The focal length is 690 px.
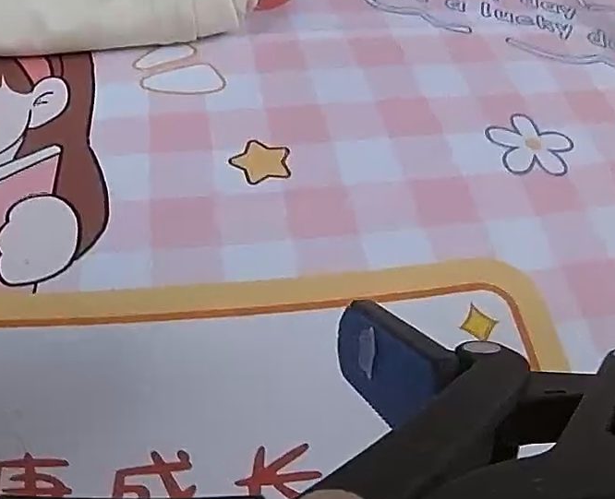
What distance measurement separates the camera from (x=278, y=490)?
196mm

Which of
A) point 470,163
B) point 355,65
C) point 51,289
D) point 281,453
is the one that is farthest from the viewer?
point 355,65

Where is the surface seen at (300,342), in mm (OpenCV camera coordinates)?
(-2, 31, 229)

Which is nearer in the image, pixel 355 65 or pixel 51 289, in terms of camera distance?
pixel 51 289

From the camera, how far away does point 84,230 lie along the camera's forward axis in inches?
9.81

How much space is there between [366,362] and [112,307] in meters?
0.127

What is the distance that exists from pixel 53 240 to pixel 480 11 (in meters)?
0.273

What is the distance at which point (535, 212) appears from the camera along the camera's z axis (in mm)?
277

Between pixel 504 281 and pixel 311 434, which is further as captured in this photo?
pixel 504 281

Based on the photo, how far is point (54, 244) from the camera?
0.798 ft

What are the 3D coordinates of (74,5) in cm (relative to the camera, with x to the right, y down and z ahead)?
(-10.8, -11.6, 29.9)

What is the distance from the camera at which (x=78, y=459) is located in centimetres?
19.2

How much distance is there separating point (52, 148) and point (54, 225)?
45mm

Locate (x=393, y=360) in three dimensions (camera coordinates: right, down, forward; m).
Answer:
(0.015, 0.019, 0.118)

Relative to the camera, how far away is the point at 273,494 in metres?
0.194

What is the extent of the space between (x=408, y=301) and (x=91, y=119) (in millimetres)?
158

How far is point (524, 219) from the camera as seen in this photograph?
0.274m

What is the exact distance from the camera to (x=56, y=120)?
0.939 ft

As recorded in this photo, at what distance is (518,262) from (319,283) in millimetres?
79

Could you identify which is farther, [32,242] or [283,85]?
[283,85]

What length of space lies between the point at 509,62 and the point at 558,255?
0.421 feet

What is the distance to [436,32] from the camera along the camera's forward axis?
35.5 cm

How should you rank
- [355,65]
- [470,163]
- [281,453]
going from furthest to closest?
[355,65] > [470,163] > [281,453]
